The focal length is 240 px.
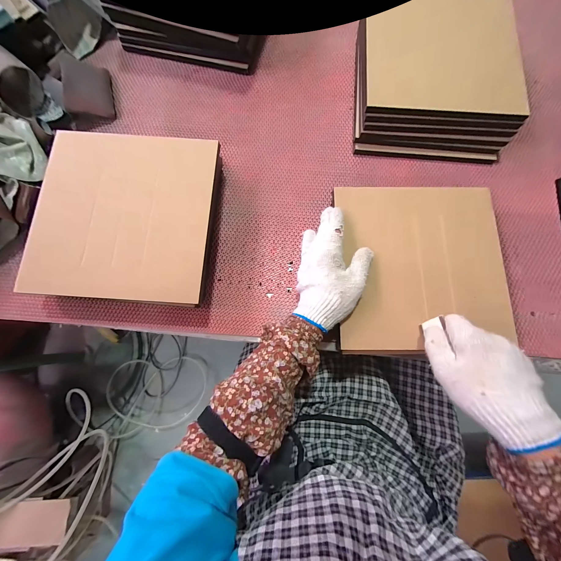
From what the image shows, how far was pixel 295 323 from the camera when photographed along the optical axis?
309 millimetres

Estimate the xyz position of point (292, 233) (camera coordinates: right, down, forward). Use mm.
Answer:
(20, -78, 399)

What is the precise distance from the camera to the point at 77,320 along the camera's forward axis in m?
0.375

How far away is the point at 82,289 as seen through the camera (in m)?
0.321

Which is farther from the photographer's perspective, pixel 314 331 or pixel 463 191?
pixel 463 191

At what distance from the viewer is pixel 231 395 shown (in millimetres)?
275

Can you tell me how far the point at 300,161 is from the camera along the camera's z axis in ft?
1.394

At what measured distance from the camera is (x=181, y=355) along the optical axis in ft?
3.413

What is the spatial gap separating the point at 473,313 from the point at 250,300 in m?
0.318

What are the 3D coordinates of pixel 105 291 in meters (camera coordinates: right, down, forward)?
(-0.235, 0.015, 0.324)

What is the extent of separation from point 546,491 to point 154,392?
114.0cm

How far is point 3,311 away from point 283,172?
493mm

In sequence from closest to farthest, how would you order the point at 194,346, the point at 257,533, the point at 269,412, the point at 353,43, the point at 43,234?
1. the point at 257,533
2. the point at 269,412
3. the point at 43,234
4. the point at 353,43
5. the point at 194,346

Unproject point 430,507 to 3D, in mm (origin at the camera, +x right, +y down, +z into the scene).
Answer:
(228, 343, 365)

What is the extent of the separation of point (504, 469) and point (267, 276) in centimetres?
34.7

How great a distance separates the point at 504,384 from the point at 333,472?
0.207 metres

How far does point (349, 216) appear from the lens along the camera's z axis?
0.362 meters

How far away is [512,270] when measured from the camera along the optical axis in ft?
1.270

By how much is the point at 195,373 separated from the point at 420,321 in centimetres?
98.4

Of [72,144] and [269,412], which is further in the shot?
[72,144]

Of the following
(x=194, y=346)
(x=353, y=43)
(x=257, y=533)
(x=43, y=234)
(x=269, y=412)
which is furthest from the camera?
(x=194, y=346)

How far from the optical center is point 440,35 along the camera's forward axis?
0.350m

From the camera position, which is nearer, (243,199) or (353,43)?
(243,199)
